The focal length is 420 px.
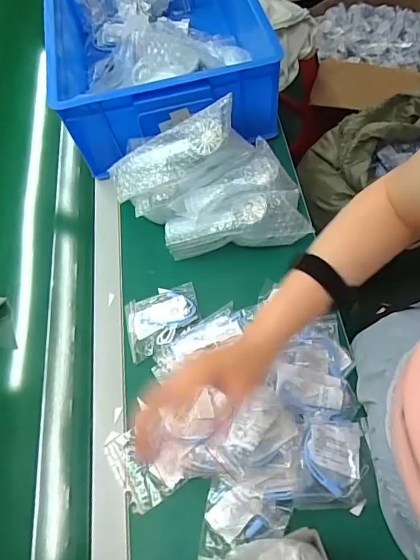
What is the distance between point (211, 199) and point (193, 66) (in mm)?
212

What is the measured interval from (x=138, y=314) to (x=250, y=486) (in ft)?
0.858

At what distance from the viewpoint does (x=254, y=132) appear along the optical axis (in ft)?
2.369

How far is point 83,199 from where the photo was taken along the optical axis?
0.746 meters

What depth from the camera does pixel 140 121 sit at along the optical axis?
0.634 metres

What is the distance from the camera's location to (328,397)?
19.78 inches

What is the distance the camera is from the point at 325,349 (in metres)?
0.541

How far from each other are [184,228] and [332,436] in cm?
32.9

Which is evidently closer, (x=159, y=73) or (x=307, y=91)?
(x=159, y=73)

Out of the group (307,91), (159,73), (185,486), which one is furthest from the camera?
(307,91)

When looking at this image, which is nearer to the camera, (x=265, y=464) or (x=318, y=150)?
(x=265, y=464)

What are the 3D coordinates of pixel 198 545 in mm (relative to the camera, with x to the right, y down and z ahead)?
(-10, 286, 482)

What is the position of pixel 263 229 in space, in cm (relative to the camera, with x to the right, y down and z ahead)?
(7.8, -7.4, 59.5)

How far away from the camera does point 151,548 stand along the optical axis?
0.487m

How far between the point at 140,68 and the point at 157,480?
638mm

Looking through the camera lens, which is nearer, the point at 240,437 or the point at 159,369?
the point at 240,437

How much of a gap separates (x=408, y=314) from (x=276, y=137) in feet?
1.342

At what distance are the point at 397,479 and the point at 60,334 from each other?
45.8 centimetres

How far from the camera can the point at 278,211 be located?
589mm

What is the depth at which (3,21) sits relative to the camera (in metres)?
1.198

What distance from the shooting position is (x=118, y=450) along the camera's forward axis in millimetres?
538

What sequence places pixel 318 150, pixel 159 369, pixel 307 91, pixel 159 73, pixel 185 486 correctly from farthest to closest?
pixel 307 91 → pixel 318 150 → pixel 159 73 → pixel 159 369 → pixel 185 486

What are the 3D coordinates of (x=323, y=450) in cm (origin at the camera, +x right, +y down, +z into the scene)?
(12.6, 18.6, 47.1)
